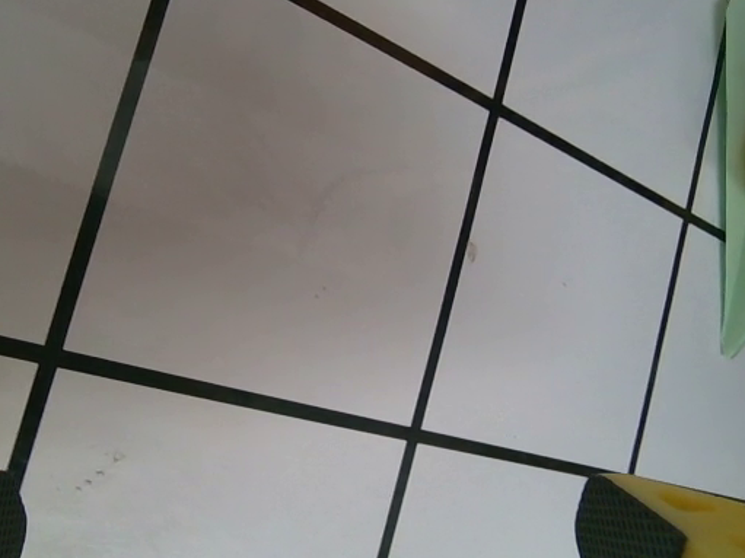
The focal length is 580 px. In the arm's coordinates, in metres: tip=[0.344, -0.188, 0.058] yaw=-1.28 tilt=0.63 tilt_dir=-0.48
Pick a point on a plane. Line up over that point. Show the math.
Plane: pixel (744, 156)
Spot straight below the gripper: (205, 429)
Offset right in the image ≈ 0.221 m
Offset up in the image ≈ 0.084 m
Image right, in the arm's axes = (cos(yaw), sin(yaw)) = (cos(-1.28), sin(-1.28)) = (0.287, -0.958)
Image up, in the arm's axes = (-sin(yaw), cos(yaw)) = (0.958, 0.287)
Move = offset right × image right + offset up × image up = 0.221 × (0.287, -0.958) + 0.084 × (0.958, 0.287) = (0.144, -0.188) m
Goal = tip + move = (0.344, -0.188) + (0.144, -0.188) = (0.488, -0.376) m
Distance to move = √(0.144² + (-0.188)²) = 0.237 m
Lined up to begin with (within 0.02 m)? 0.237 ≥ 0.02, so no
